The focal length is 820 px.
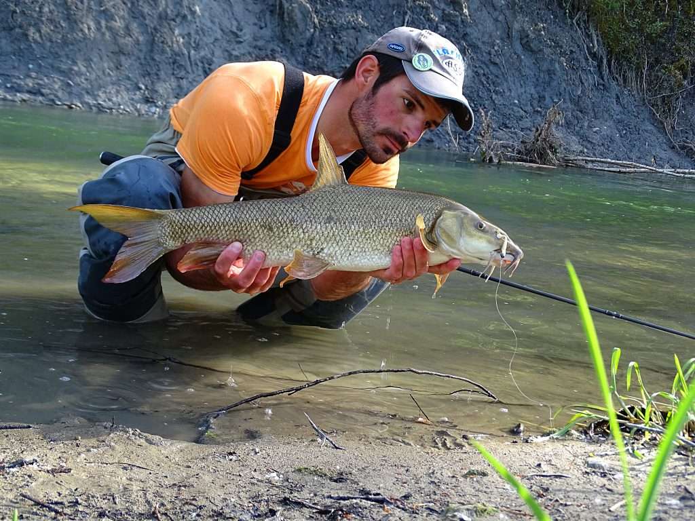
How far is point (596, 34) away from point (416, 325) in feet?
79.9

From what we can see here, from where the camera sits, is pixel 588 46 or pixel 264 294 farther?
pixel 588 46

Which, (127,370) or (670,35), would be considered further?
(670,35)

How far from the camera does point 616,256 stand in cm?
806

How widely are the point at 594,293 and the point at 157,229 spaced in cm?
385

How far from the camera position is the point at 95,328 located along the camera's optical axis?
430 cm

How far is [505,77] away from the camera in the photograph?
81.3 feet

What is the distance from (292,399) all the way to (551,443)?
111 centimetres

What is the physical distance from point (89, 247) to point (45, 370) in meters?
0.80

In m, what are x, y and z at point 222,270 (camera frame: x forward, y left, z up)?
(3.68, 0.56, -0.04)

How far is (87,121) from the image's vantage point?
16969 millimetres

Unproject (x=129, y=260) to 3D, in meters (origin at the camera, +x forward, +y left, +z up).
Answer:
(3.61, 0.96, 0.00)

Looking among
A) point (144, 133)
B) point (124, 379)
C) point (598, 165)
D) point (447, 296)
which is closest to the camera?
point (124, 379)

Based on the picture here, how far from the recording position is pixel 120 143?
43.5 ft

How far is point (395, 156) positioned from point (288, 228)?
1.04 metres

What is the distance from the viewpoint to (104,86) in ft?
69.6

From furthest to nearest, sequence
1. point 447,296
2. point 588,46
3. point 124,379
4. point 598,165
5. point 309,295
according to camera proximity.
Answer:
1. point 588,46
2. point 598,165
3. point 447,296
4. point 309,295
5. point 124,379

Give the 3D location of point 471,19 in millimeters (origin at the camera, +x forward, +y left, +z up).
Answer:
(25250, -3817, 7435)

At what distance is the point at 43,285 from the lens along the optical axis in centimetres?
489

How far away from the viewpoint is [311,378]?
396cm

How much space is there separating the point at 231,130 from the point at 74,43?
1969 cm

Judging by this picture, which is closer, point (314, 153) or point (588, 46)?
point (314, 153)

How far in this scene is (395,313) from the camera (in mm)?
5234
